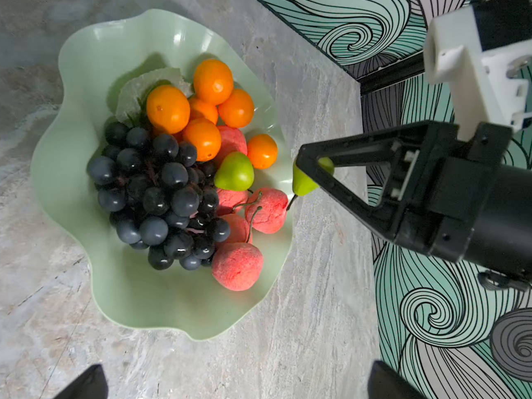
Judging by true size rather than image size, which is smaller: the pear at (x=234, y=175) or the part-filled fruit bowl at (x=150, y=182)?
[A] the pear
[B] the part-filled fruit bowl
A
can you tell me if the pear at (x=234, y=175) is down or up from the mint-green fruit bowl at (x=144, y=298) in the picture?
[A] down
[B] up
B
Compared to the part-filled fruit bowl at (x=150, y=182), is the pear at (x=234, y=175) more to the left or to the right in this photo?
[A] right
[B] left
A
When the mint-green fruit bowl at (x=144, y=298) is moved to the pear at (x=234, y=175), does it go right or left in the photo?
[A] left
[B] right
B
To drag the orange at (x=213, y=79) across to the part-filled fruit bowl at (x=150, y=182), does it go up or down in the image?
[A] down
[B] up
A
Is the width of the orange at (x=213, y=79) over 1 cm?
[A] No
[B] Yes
B
